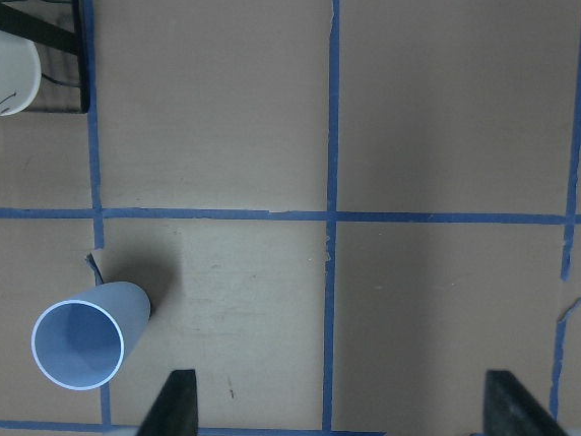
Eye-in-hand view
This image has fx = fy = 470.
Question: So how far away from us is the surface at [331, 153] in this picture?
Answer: Approx. 46.9 centimetres.

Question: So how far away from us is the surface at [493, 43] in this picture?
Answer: Approx. 44.7 centimetres.

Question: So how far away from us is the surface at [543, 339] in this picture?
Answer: Approx. 48.5 centimetres.

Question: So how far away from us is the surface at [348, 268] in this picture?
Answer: Approx. 48.4 centimetres.

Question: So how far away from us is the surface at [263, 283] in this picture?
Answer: Approx. 49.0 centimetres.

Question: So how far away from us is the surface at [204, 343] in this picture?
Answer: Approx. 50.2 centimetres.

